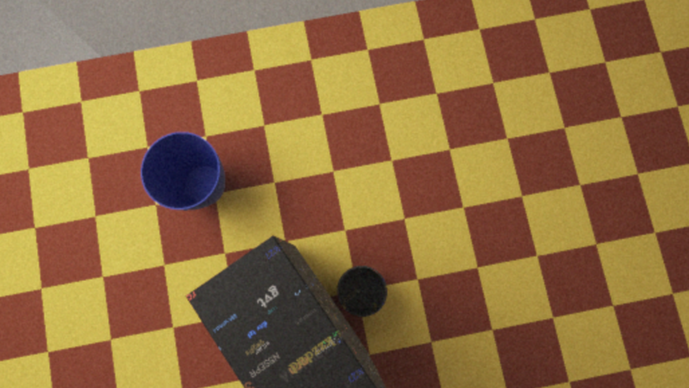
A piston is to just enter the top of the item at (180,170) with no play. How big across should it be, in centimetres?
5.7
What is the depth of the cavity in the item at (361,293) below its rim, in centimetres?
2.7
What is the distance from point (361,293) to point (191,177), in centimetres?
18.5
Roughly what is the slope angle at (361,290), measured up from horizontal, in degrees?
0
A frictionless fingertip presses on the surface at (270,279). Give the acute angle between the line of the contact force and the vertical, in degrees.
0
